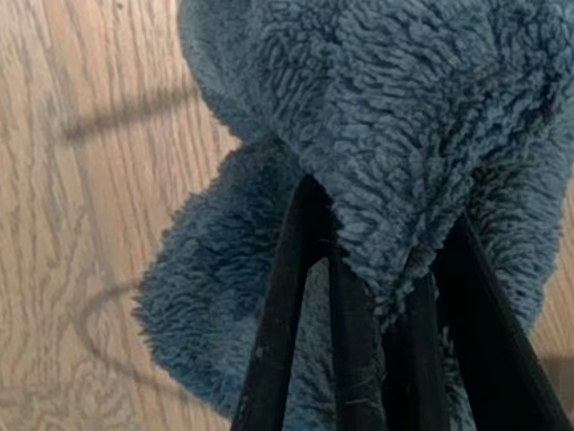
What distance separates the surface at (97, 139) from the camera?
509 mm
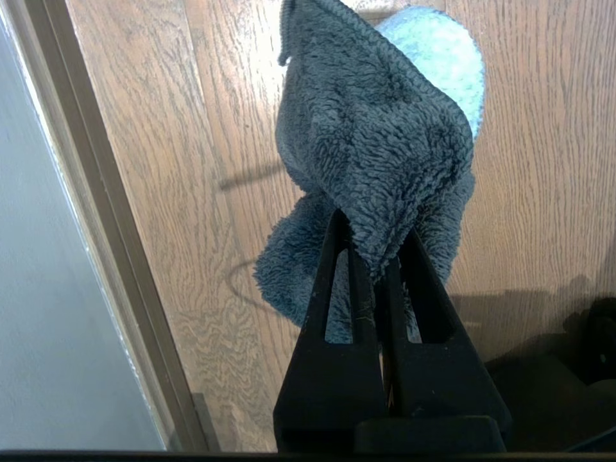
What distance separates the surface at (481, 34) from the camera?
422 mm
